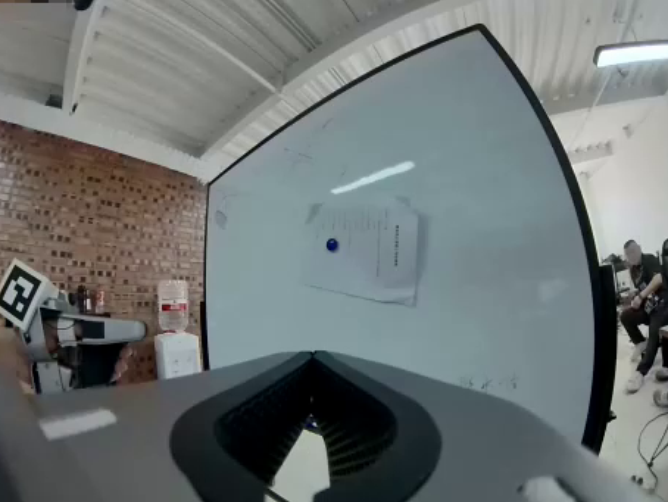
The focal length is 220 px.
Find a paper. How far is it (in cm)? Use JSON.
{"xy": [358, 248], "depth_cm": 47.5}
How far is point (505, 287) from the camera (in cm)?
28.9
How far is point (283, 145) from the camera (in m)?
0.666
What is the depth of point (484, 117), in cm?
31.5
